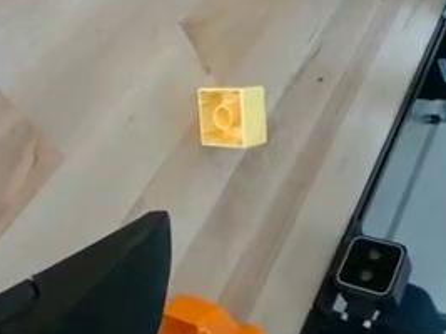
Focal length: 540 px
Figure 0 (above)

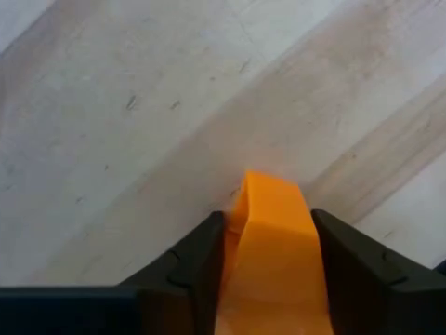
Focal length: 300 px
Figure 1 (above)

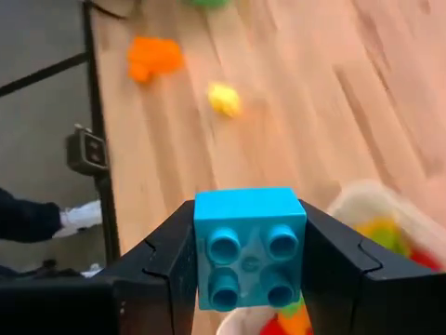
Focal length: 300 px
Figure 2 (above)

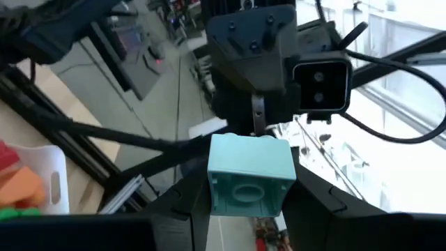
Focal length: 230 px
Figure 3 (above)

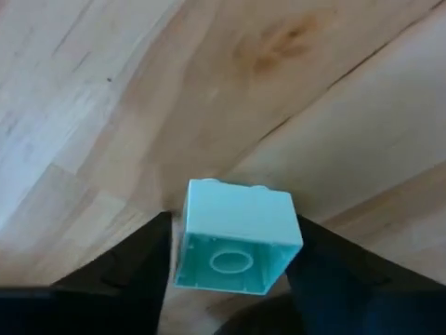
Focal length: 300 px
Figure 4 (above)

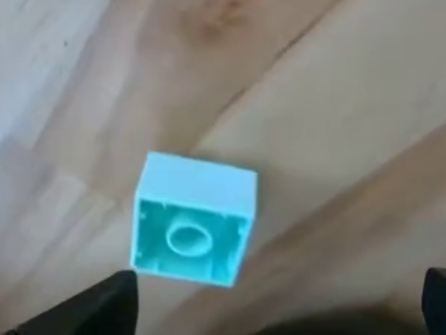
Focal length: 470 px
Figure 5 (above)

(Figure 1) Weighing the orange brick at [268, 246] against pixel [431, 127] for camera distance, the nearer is the orange brick at [268, 246].
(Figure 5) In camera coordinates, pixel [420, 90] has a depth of 12.3 cm.
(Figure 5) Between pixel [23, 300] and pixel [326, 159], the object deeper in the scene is pixel [23, 300].
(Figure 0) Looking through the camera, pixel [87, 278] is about 7.9 cm away.
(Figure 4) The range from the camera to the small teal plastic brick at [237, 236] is 7.7 cm.
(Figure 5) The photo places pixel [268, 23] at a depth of 11.6 cm.
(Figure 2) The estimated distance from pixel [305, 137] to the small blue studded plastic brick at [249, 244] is 28.8 cm.
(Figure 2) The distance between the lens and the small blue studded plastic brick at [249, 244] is 8.9 cm.
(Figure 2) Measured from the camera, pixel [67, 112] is 153.2 cm away.
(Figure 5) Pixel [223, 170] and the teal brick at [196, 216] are 1.6 cm apart.
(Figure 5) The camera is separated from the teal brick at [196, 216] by 13.0 cm.
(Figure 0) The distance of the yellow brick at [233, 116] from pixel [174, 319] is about 10.9 cm.
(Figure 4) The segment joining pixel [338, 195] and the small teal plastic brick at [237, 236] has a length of 4.4 cm.
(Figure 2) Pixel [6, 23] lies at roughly 187.1 cm from the camera.
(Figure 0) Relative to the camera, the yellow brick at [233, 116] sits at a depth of 29.0 cm.
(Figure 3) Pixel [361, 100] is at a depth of 375.0 cm.
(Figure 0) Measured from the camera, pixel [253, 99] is 28.6 cm away.
